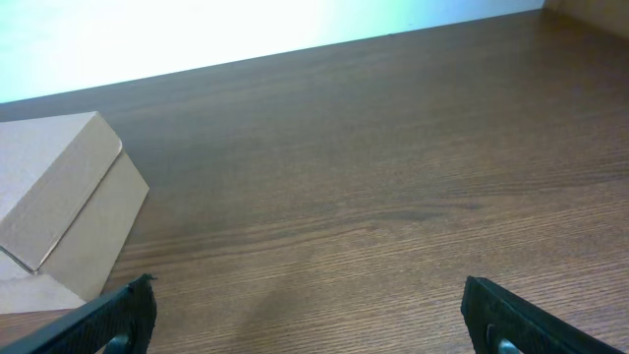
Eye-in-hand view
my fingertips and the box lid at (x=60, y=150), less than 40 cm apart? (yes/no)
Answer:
yes
